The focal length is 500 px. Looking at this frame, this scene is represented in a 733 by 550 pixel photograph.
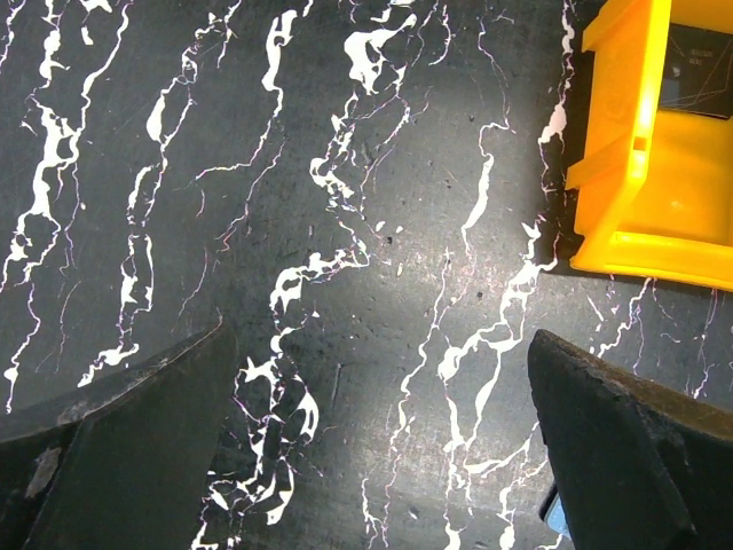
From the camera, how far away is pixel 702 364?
0.985 feet

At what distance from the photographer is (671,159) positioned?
0.304 meters

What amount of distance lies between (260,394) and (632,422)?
0.773 feet

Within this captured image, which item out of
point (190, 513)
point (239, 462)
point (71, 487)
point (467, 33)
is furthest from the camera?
point (467, 33)

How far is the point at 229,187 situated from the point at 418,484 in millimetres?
208

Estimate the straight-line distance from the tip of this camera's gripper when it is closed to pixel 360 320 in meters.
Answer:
0.146

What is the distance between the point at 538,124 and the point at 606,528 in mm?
262

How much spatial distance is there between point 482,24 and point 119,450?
312 mm

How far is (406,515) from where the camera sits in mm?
289

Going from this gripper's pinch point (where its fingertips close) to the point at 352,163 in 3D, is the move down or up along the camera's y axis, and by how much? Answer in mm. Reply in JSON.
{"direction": "up", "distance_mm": 86}

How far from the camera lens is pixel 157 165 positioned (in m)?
0.296

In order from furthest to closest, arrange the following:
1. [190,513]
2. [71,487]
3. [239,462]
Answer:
[239,462], [190,513], [71,487]

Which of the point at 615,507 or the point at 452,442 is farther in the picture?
the point at 452,442

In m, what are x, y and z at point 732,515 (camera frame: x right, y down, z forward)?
(0.046, 0.030, 0.060)

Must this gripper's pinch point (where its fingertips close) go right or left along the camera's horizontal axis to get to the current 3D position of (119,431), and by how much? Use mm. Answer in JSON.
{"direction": "left", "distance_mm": 47}

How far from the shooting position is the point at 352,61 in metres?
0.303

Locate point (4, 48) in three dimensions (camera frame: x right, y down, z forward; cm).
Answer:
(-21.2, -13.2, 29.6)

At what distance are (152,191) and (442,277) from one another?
17.8 centimetres

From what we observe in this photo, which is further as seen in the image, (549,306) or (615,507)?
(549,306)

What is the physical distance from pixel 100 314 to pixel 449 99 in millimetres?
243

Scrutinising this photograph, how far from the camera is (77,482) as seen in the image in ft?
0.251

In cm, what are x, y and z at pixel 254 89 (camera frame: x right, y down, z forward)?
(-6.7, -11.1, 30.0)

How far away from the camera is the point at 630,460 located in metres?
0.086

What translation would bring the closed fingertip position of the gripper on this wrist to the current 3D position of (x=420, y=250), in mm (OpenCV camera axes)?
(29, -34, 149)

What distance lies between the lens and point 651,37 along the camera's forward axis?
227mm

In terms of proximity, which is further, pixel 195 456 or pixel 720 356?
pixel 720 356

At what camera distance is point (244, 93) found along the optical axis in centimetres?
30.0
